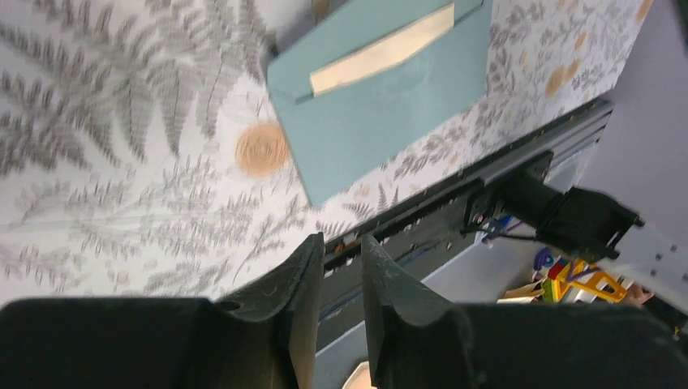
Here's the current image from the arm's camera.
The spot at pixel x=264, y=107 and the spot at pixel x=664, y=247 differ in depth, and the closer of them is the spot at pixel x=264, y=107.
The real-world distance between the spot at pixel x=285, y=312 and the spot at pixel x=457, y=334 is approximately 4.3 centimetres.
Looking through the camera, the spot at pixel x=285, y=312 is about 6.9 centimetres away.
